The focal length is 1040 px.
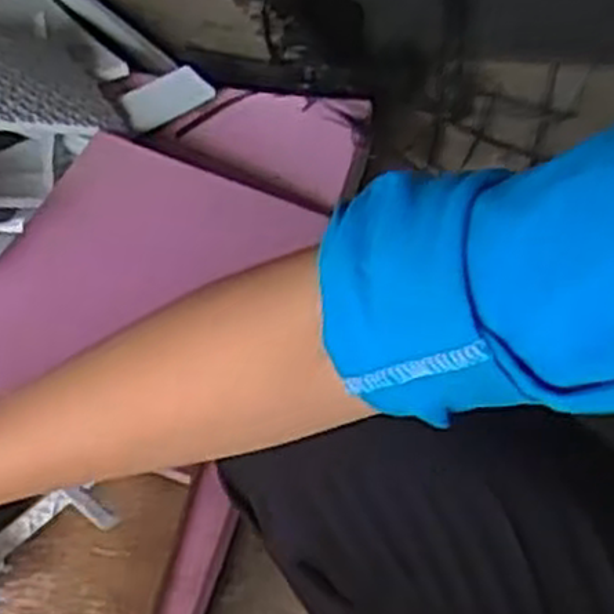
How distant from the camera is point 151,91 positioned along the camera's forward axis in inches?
38.32

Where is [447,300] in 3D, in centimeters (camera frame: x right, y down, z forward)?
(4.3, -0.2, 31.8)

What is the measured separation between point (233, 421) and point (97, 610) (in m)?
0.356

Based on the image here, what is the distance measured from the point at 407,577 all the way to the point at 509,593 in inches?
1.76

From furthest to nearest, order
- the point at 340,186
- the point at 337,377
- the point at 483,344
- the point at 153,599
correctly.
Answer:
the point at 340,186 → the point at 153,599 → the point at 337,377 → the point at 483,344

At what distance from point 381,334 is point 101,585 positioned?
42.8cm

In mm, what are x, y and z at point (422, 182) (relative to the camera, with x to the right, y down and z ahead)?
(37, -39, 337)

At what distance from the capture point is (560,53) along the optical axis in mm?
1166

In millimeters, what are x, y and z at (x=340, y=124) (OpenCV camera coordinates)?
(30, -162, 946)

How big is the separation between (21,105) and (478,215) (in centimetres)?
62.5

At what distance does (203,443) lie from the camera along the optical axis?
0.388m

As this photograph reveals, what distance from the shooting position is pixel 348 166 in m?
0.939

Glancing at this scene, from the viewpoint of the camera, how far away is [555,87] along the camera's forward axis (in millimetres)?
1112

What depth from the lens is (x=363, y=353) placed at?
34.0 centimetres

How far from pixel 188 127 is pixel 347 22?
0.254 metres

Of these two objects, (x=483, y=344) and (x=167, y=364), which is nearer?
(x=483, y=344)

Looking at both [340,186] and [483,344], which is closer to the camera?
[483,344]

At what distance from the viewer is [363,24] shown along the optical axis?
113.9 centimetres

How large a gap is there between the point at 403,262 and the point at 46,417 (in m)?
0.151

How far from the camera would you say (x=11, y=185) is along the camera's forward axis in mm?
876

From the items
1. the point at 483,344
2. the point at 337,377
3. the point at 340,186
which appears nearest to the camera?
the point at 483,344

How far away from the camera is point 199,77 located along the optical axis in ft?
3.221
